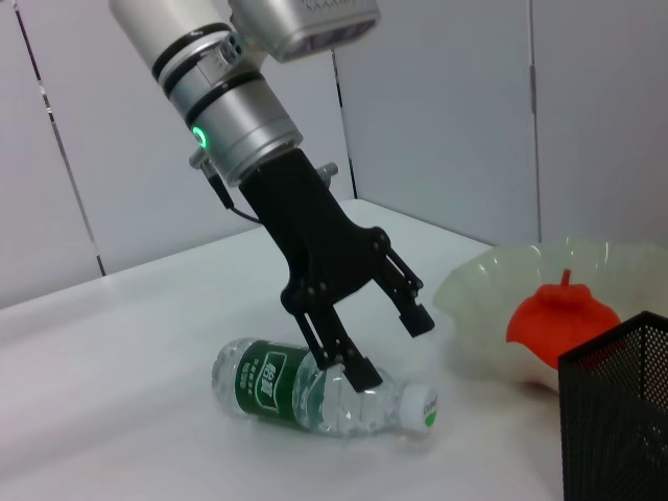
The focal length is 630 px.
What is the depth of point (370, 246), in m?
0.379
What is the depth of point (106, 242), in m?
0.888
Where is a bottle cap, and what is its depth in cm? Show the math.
Location: (419, 404)
Edges: (418, 384), (418, 431)
Apparent size = 431 - 384 = 47 px
Physical size ≈ 3.1 cm
Depth = focal length × physical size / apparent size = 630 × 3.1 / 47 = 41.6 cm
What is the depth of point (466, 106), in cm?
72.9
